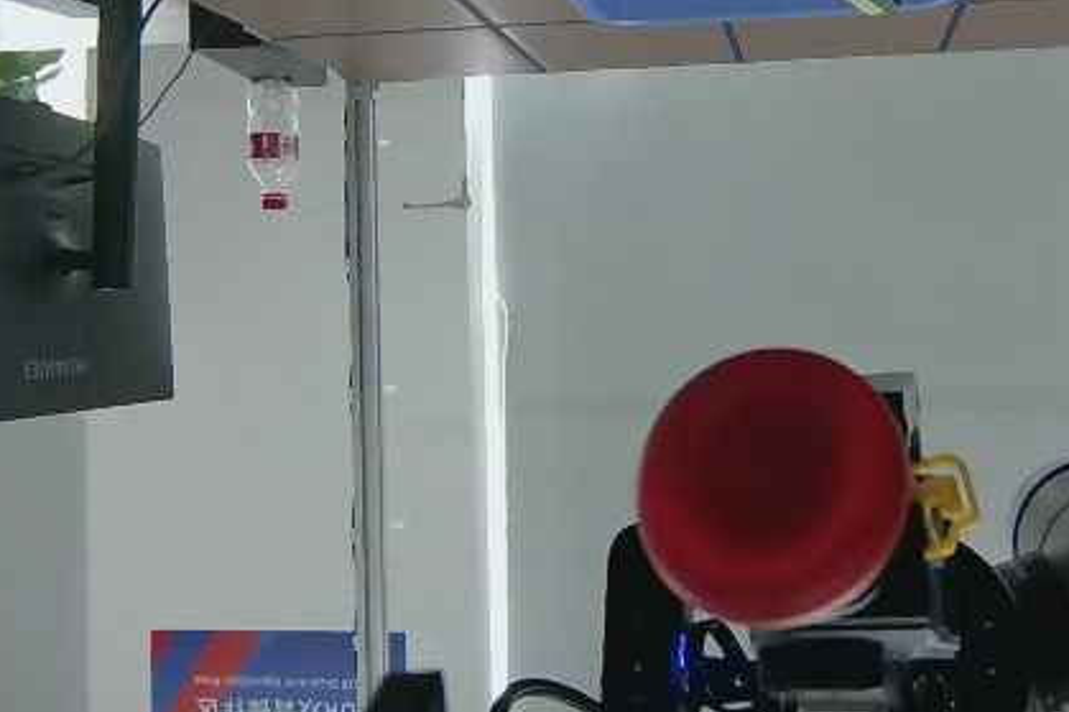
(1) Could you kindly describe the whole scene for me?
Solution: The scene appears upside down, with a wood-toned surface along the top and pale walls behind. A clear bottle and the back of a dark monitor are on the left, while a large round red object sits among black and metallic equipment at the lower right. Part of a blue item is visible at the top edge, and a colorful sign is at the bottom left.
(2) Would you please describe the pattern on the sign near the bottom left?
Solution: It has diagonal red stripes on a blue background, along with white lettering.
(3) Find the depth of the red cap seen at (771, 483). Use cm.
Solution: ~21.2 centimeters
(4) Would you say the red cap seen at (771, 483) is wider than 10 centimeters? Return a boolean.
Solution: false
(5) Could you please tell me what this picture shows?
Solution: It is an upside-down view of an indoor workspace, with a round red object in front of dark machinery, a clear plastic bottle, a monitor and a pale wall.
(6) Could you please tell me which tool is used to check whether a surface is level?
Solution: A spirit level
